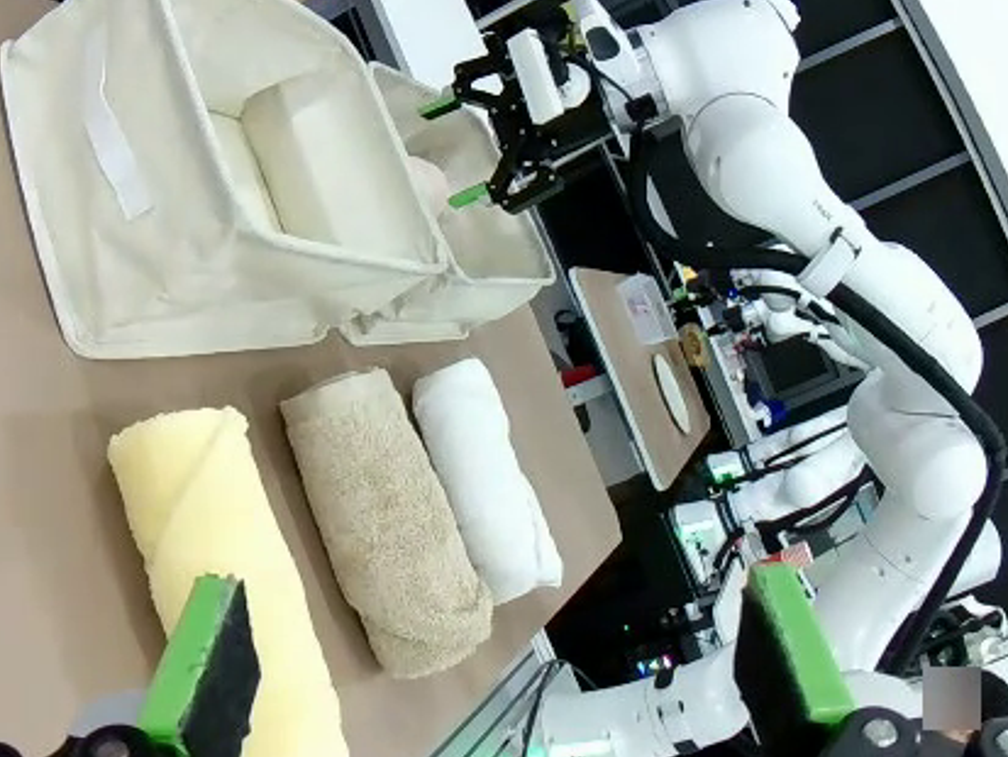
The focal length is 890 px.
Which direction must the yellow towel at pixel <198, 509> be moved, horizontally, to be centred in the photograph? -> right
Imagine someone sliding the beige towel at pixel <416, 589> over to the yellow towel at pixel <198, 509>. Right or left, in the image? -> left
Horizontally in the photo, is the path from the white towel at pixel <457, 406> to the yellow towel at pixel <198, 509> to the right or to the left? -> left
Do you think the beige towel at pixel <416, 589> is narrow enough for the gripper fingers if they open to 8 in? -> yes
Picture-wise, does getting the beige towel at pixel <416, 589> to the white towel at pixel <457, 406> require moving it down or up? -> up
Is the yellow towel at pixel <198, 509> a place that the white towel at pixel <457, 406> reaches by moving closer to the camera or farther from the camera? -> closer
